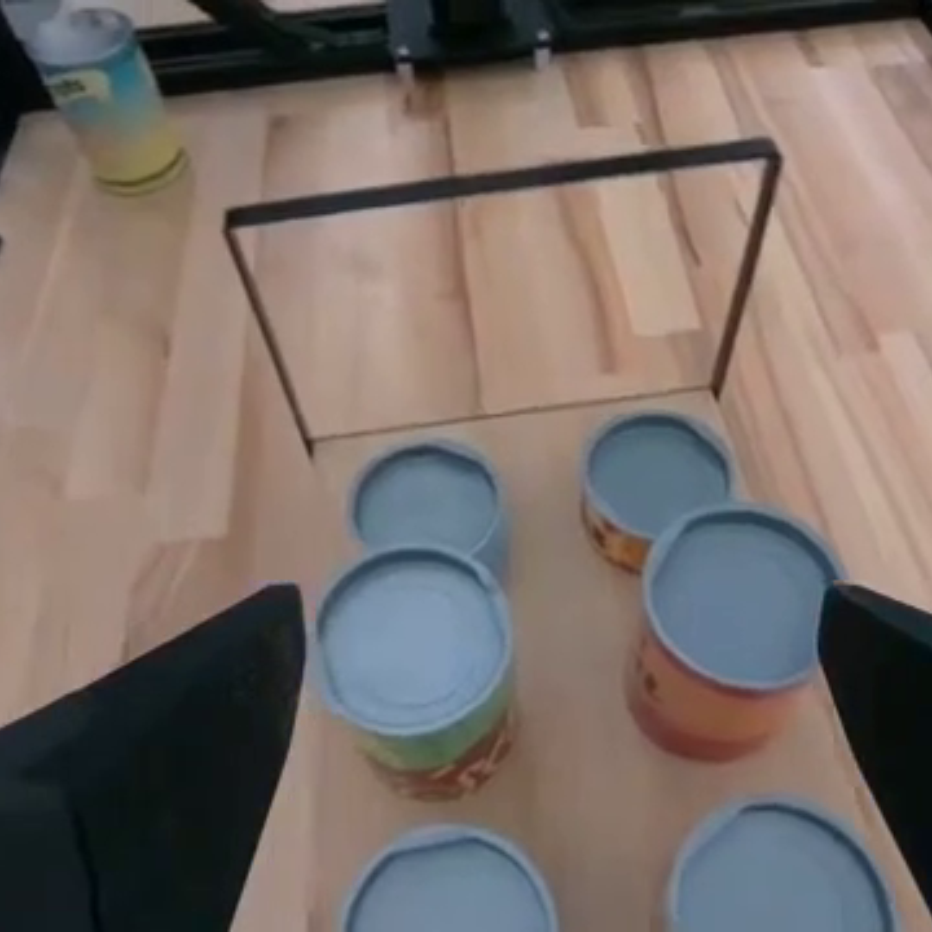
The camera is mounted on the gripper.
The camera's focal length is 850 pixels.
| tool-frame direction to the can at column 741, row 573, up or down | Down. |
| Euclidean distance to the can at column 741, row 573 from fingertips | 17.8 cm. |
